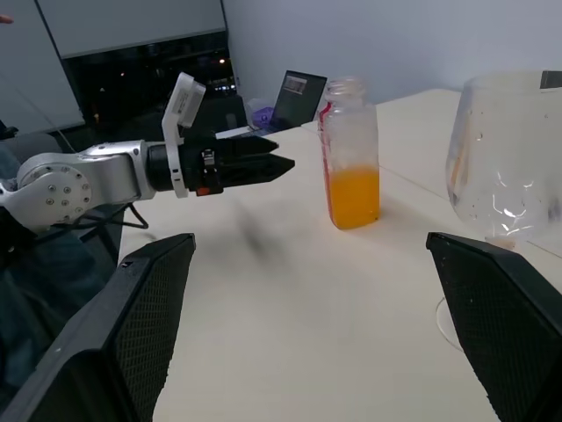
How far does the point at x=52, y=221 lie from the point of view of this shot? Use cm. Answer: In this image, the depth of the point at x=52, y=221 is roughly 30.3 cm.
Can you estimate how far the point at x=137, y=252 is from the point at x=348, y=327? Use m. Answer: The point at x=348, y=327 and the point at x=137, y=252 are 0.225 m apart.
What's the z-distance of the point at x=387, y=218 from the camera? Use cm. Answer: The estimated depth of the point at x=387, y=218 from the camera is 39.4 cm.
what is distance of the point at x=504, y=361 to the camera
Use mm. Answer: From where the picture was taken, the point at x=504, y=361 is about 69 mm away.
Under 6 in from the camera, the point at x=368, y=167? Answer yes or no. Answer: No.
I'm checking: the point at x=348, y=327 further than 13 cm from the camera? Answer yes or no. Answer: Yes.
